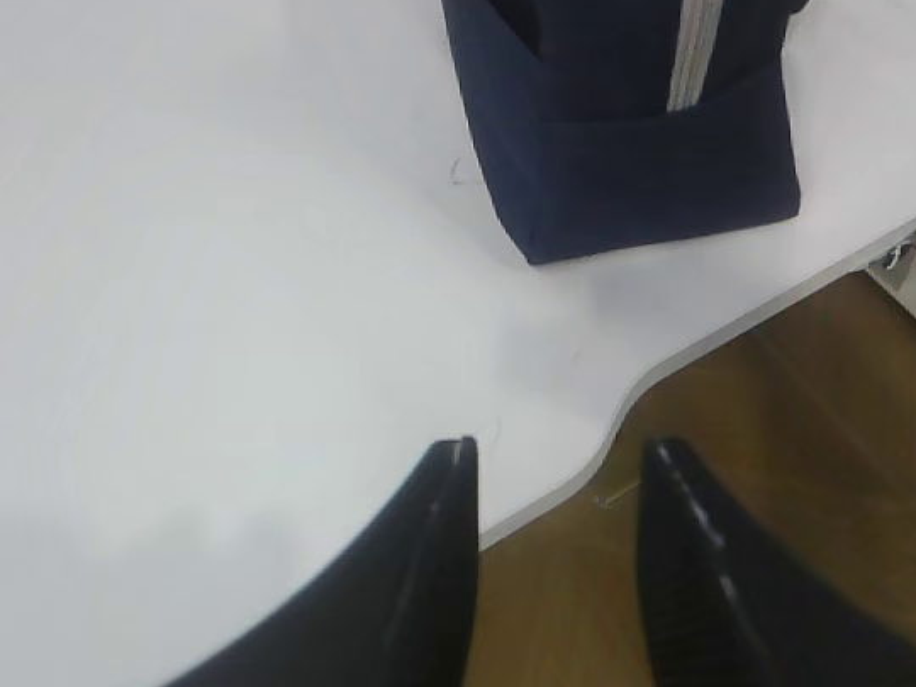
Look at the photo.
Work out how the tool tip must move in its own frame to touch the lunch bag @ column 628, row 89. I need it in centimetres. No need to be exact. Answer in a sentence.
In the end effector's own frame, reaching the lunch bag @ column 628, row 89 takes a move of 3 centimeters right, 3 centimeters up and 22 centimeters forward.
